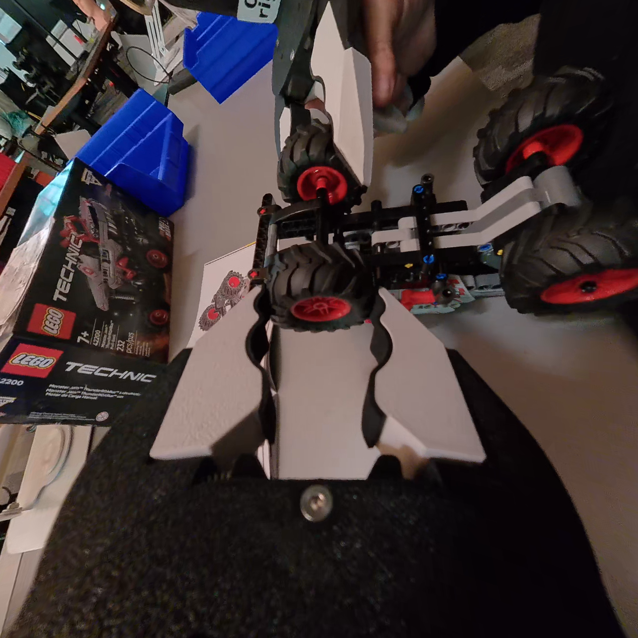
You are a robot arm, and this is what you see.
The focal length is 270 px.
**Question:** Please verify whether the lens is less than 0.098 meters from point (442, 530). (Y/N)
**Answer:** Y.

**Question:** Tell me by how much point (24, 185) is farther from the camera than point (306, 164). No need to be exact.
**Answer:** 1.43 meters.

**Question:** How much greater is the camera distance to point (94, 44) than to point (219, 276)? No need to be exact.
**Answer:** 2.24 meters.

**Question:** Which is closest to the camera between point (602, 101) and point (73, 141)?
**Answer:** Point (602, 101).

